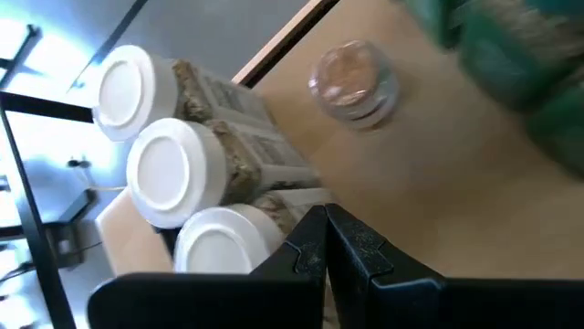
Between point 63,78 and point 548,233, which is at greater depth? point 63,78
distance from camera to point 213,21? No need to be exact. 4 feet
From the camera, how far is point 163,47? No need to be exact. 5 feet
